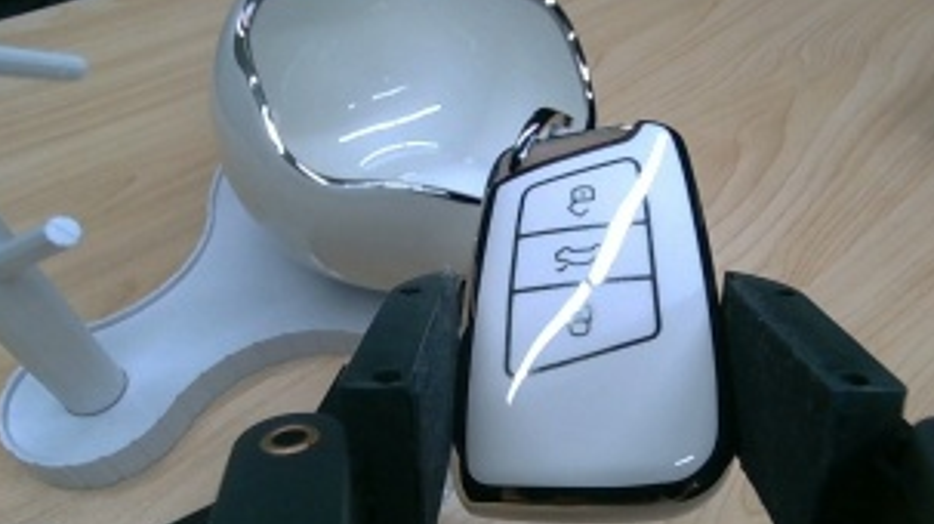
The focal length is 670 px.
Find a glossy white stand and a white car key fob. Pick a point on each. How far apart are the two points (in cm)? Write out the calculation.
Glossy white stand: at (112, 386), depth ≈ 22.2 cm
White car key fob: at (590, 433), depth ≈ 9.4 cm
Gap across the image ≈ 14.7 cm
Depth gap = 22.2 - 9.4 = 12.8 cm
Straight-line distance = √(gap across the image² + depth gap²) = √(14.7² + 12.8²) = 19.5 cm
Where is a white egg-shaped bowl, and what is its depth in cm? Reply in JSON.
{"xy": [396, 53], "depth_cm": 27.1}
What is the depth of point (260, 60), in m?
0.223
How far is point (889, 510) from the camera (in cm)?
7.1
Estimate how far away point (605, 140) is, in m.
0.152
